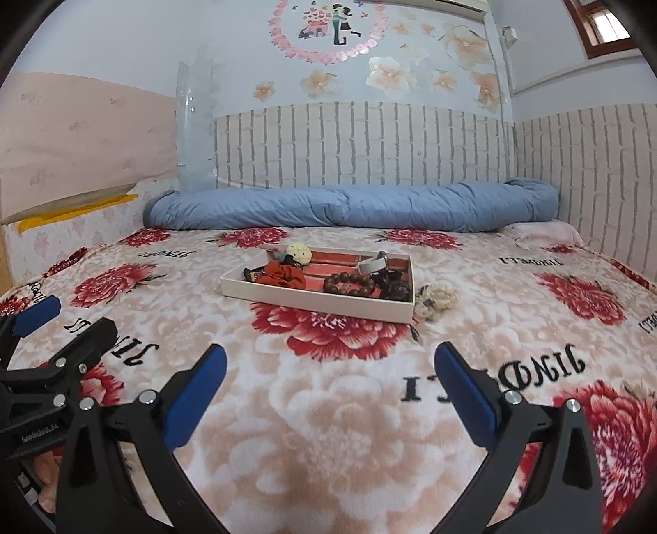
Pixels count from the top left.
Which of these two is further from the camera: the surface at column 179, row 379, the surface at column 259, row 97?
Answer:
The surface at column 259, row 97, by depth.
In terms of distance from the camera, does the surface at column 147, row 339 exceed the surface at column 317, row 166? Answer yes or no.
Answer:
No.
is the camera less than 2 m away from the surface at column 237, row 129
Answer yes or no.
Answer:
Yes.
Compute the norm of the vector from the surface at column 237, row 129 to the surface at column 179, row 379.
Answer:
About 1.533 m apart.
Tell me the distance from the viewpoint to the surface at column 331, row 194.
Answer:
It's 0.994 m away.
